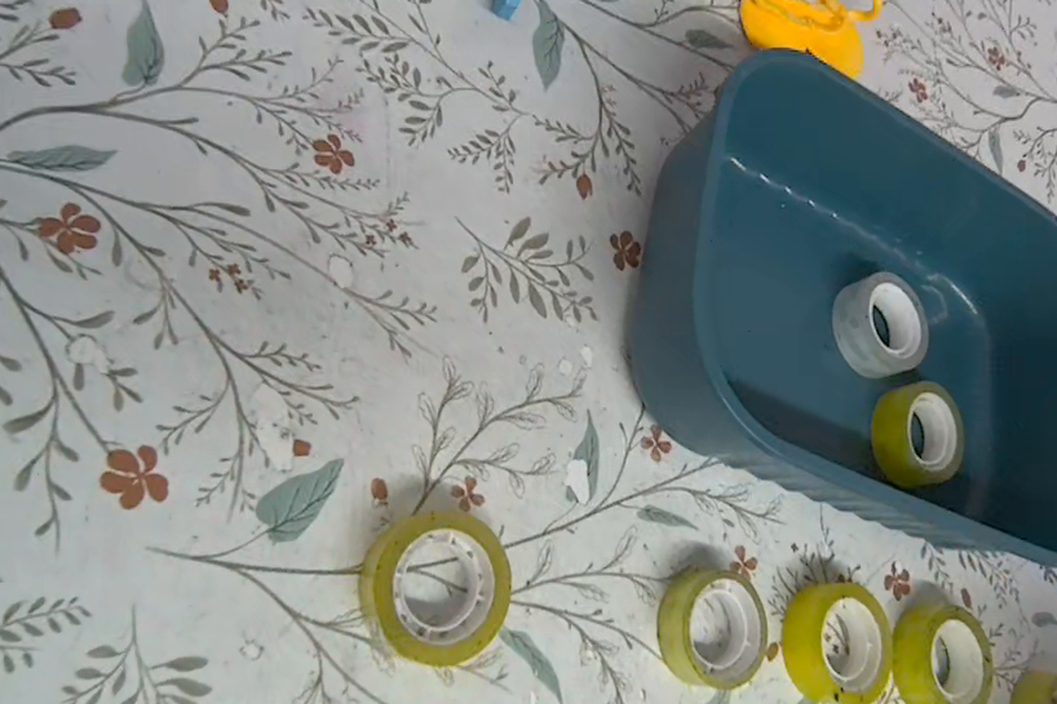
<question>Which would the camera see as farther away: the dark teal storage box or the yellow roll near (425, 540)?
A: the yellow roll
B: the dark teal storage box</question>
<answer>B: the dark teal storage box</answer>
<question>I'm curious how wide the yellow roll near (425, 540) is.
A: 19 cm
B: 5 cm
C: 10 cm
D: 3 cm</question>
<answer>B: 5 cm</answer>
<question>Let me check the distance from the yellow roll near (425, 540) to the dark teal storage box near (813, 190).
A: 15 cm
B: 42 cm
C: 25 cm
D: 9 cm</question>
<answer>C: 25 cm</answer>
